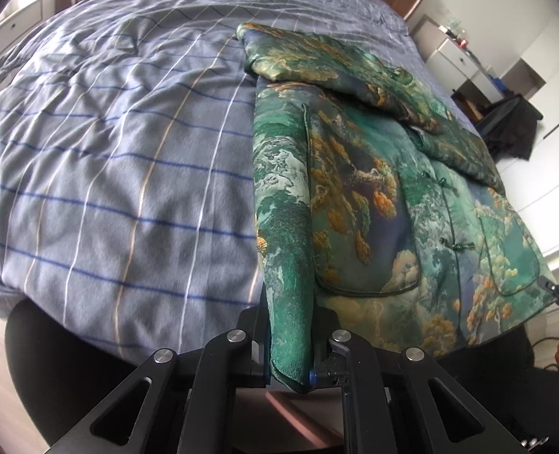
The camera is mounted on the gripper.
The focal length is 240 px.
Pixel (270,147) appears at a camera distance of 15.7cm.
The z-distance from the camera to pixel (138,263) is 14.3cm.
In this photo, of pixel (316,156) and pixel (374,352), the one closer to the camera is pixel (374,352).
